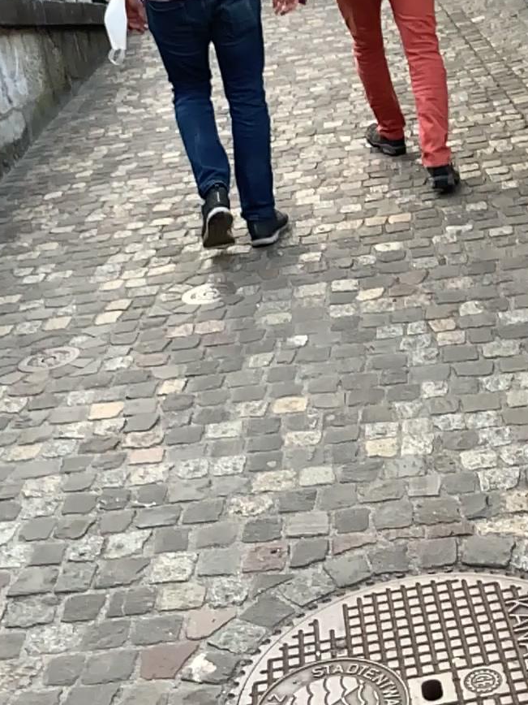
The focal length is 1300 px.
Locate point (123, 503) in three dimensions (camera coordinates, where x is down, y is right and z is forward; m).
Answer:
(0.34, -0.32, 3.09)

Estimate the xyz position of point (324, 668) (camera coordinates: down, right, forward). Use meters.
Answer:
(0.56, 0.11, 2.42)

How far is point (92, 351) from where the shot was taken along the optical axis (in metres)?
4.01

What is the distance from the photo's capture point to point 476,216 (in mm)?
4538

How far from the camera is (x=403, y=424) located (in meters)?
3.21

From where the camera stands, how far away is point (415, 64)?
4798 millimetres

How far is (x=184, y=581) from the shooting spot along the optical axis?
2744 mm

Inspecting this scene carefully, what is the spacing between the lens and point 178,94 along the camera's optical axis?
4539mm

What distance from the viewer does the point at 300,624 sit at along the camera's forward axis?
8.35ft

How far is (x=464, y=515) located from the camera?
279 cm

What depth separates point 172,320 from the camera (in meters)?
4.13
